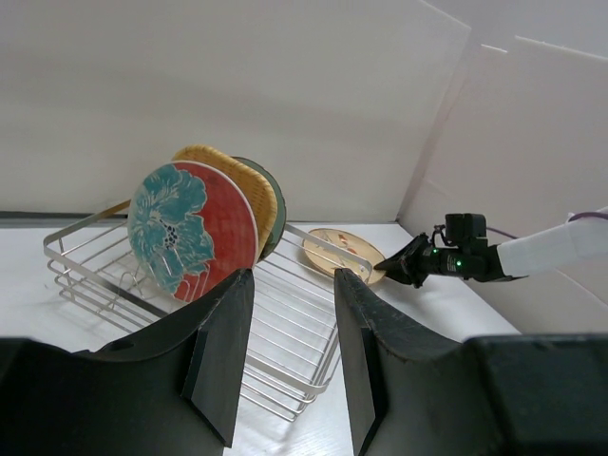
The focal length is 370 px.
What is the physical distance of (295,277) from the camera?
2.411ft

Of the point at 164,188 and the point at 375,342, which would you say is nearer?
the point at 375,342

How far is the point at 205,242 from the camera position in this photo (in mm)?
553

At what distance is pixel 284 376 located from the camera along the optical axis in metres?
0.40

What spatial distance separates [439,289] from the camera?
2.852 feet

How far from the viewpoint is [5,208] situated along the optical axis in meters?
0.63

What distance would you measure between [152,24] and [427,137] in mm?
737

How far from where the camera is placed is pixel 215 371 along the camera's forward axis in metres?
0.09

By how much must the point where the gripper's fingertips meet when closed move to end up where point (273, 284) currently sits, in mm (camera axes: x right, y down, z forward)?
(-57, 79, 546)

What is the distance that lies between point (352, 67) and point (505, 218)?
50.5 centimetres

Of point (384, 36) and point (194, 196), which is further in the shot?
point (384, 36)

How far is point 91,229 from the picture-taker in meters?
0.66

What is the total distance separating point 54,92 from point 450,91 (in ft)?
2.91

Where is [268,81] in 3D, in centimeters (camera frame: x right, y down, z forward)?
(-7.5, -29.8, 72.6)

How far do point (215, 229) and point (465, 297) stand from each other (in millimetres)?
628

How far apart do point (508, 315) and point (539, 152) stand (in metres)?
0.39

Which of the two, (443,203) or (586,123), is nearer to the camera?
(586,123)

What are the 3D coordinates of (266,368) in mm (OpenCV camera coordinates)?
(-44, 148, 408)

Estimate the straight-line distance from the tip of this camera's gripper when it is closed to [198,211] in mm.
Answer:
424

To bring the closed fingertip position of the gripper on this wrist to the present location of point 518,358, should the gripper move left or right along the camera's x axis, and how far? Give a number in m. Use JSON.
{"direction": "right", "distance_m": 0.024}

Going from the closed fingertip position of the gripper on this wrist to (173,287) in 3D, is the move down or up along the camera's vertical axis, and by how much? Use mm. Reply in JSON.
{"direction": "down", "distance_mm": 68}

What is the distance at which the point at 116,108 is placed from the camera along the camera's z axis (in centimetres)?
62.7

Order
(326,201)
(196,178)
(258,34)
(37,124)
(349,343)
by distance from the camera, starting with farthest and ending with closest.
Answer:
(326,201) > (258,34) > (37,124) > (196,178) > (349,343)

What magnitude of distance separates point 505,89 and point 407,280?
514mm

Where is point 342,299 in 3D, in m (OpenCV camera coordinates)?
(0.011, 0.020, 0.114)

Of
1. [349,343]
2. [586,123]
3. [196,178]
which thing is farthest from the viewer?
[586,123]

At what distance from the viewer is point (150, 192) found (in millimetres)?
550
